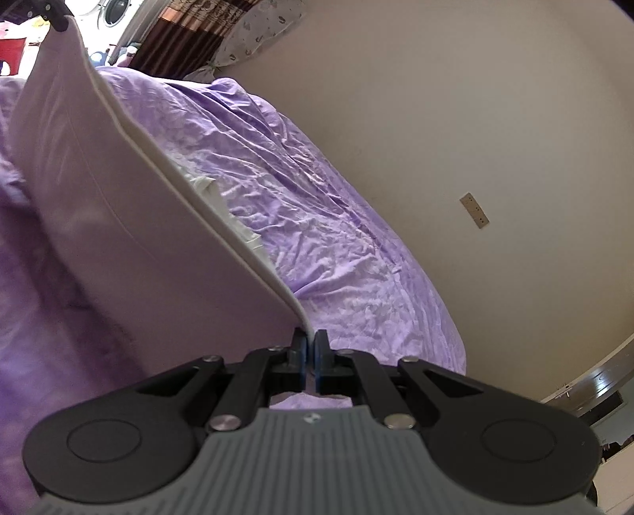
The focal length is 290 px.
**Question:** how far away is the surface at (177, 144) from the camera in this shot
A) 0.15 metres
B) 0.62 metres
C) 0.30 metres
D) 1.26 metres
**Answer:** B)

**Question:** I want to know how far the surface at (442, 74) is from the camera.
A) 2.68 metres
B) 1.52 metres
**Answer:** B)

**Question:** Measure how far the surface at (442, 74) and the surface at (177, 144) are from each other.
A) 1.77 metres
B) 0.98 metres
**Answer:** A)

**Question:** Of the surface at (558, 274) and the surface at (440, 41), which lies nearer to the camera?
A) the surface at (558, 274)
B) the surface at (440, 41)
**Answer:** B)

**Question:** Distance from the surface at (380, 337) to the surface at (204, 133)?
A) 1.30 metres
B) 0.70 metres
**Answer:** B)

